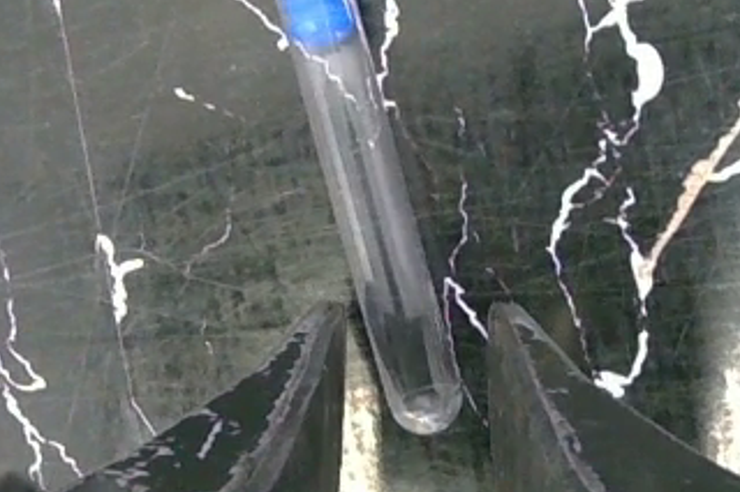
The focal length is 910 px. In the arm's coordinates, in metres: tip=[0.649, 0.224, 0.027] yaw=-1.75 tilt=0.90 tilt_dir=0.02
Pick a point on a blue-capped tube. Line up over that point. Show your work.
Blue-capped tube: at (408, 340)
Where the gripper would land: (426, 327)
Error right in the image ~ -0.003 m
Error up in the image ~ -0.003 m
Image right, in the arm's axes = (cos(yaw), sin(yaw)) = (cos(-1.75), sin(-1.75)) = (-0.178, -0.984)
Image up, in the arm's axes = (-sin(yaw), cos(yaw)) = (0.984, -0.178)
Move = error right * image right + error up * image up = -0.003 * (-0.178, -0.984) + (-0.003) * (0.984, -0.178) = (-0.002, 0.003) m
Target = tip + move = (0.649, 0.224) + (-0.002, 0.003) = (0.647, 0.227) m
Length of the move = sqrt((-0.002)**2 + 0.003**2) = 0.004 m
Lined up before the move (within 0.02 m)? 0.004 < 0.02, so yes
